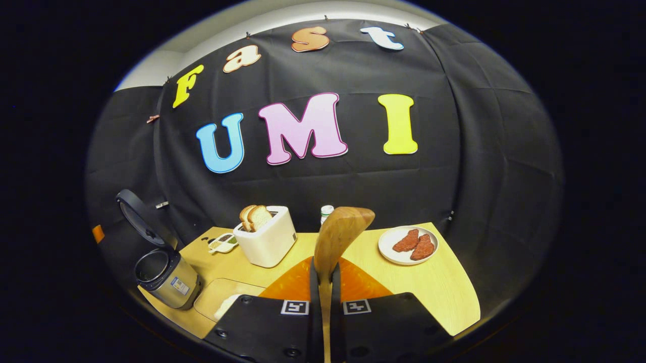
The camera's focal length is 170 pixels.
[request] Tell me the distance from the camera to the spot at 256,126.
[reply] 0.650 metres
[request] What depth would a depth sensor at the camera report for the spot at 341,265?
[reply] 0.115 metres
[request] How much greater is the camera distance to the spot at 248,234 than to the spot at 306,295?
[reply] 0.342 metres
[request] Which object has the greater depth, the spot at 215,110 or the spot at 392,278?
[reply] The spot at 215,110
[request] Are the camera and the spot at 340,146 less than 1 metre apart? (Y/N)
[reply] Y
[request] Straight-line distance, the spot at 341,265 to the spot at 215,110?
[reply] 0.951 metres
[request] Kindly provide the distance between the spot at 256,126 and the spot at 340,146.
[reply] 0.402 metres
